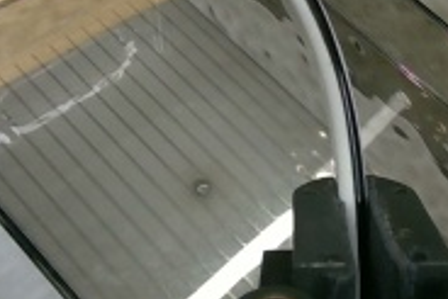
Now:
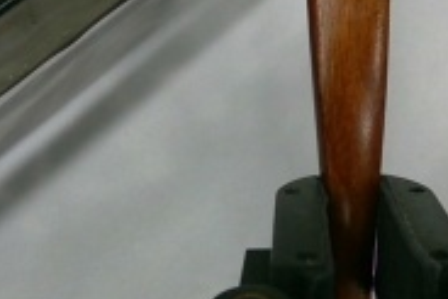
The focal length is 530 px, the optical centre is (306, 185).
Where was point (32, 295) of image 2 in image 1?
out of view
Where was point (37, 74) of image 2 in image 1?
out of view
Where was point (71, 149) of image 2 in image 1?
out of view
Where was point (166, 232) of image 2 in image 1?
out of view
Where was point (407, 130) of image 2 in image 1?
out of view
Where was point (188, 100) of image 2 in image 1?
out of view
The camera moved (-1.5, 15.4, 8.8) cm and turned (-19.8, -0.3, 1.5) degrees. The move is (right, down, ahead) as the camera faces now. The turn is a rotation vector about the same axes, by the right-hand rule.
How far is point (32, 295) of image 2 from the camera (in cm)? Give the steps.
Match in image 1: out of view, so can't triangulate
Depth: about 12.7 cm
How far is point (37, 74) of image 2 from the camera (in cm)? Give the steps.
Match in image 1: out of view, so can't triangulate
Depth: about 13.3 cm
